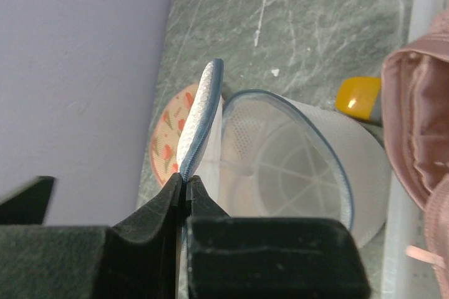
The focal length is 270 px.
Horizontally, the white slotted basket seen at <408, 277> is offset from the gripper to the right.
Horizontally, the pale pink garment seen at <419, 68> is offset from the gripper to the right.
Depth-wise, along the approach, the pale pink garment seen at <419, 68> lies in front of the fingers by 0.06 meters.
